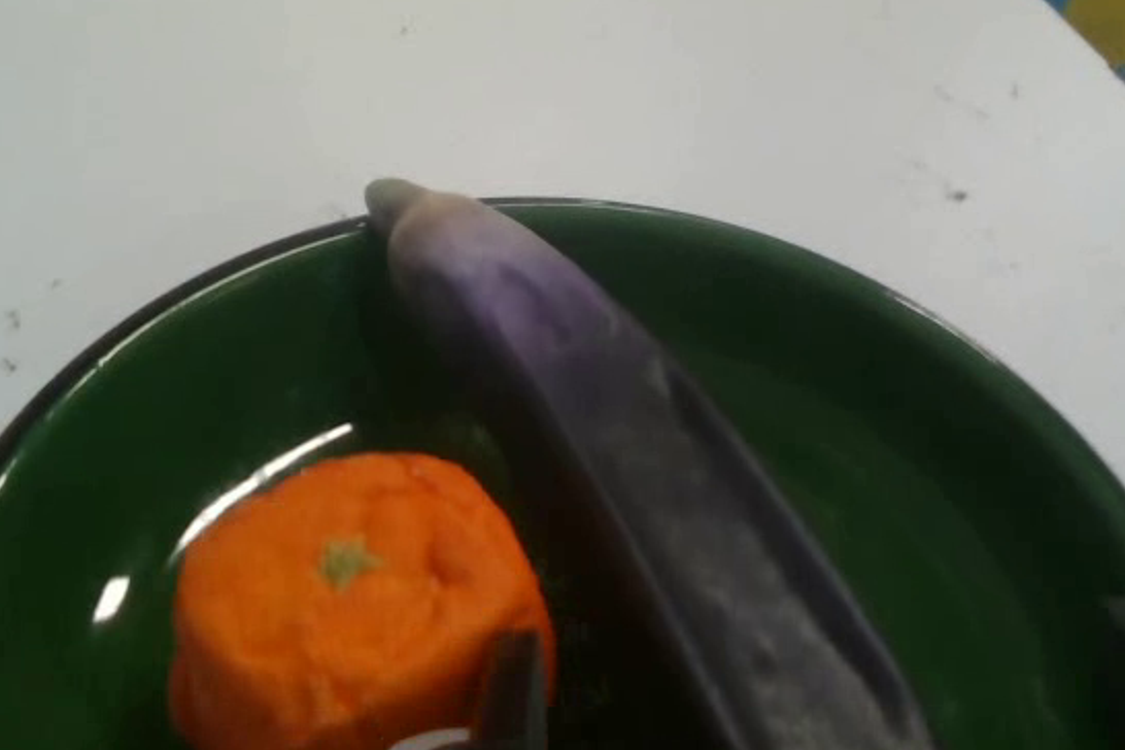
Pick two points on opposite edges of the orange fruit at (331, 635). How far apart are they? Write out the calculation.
Physical span: about 6.1 cm
Edges: (170, 708), (521, 550)
Span in pixels = sqrt((521 - 170)^2 + (708 - 550)^2) = 385 px
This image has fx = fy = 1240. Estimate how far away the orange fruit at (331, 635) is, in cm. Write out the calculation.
Distance from the camera = focal length * physical span / span in pixels = 1240 * 6.1 / 385 = 19.6 cm
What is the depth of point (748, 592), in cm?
19.9
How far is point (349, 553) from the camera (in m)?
0.193
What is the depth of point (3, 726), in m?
0.203
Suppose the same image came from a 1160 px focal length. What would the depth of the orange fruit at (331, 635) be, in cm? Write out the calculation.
Distance from the camera = focal length * physical span / span in pixels = 1160 * 6.1 / 385 = 18.4 cm
